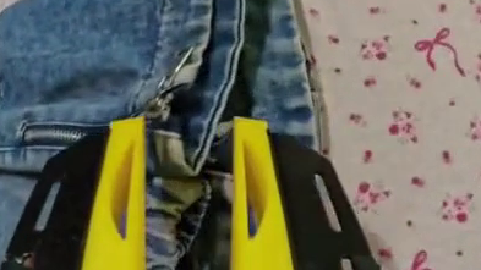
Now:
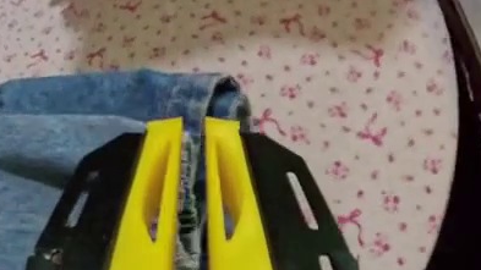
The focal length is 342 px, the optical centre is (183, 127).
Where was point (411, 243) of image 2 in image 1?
out of view
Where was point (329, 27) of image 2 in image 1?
out of view
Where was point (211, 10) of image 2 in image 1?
out of view
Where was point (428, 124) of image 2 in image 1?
out of view
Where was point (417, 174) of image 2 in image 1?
out of view
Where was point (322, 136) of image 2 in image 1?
out of view
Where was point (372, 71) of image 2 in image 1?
out of view
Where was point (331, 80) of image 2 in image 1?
out of view
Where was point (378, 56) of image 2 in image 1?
out of view
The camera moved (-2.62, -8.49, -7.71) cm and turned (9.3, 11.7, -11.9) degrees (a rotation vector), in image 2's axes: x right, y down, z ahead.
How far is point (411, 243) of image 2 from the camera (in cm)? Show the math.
In image 1: out of view, so can't triangulate
Depth ≈ 29.2 cm
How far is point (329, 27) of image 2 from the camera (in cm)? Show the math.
In image 1: out of view, so can't triangulate
Depth ≈ 42.7 cm
